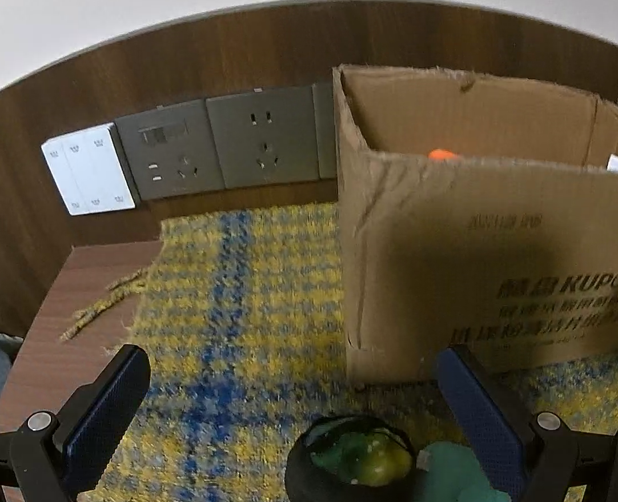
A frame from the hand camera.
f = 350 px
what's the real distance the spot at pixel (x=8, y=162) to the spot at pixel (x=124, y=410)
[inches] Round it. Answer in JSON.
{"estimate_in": 14}
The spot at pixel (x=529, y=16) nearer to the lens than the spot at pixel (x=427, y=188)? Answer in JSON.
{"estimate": false}
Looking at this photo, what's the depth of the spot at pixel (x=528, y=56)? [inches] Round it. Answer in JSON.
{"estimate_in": 9}
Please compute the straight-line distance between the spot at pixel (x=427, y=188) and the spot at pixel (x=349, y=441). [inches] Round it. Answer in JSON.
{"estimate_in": 4}
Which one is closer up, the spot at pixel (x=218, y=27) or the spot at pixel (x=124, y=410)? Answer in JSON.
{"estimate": "spot at pixel (x=124, y=410)"}
